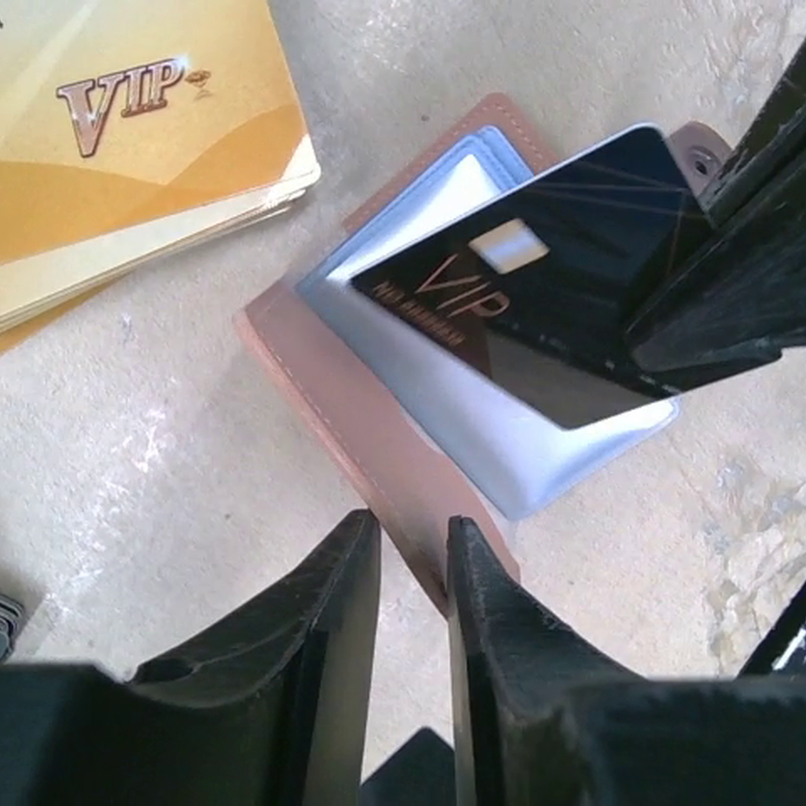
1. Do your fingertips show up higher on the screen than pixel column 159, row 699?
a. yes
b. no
a
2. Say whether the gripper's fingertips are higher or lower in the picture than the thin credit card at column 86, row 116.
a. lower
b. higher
a
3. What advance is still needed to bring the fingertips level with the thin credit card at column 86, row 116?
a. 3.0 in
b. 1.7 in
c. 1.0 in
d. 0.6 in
a
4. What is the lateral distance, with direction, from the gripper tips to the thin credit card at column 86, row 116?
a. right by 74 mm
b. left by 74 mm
b
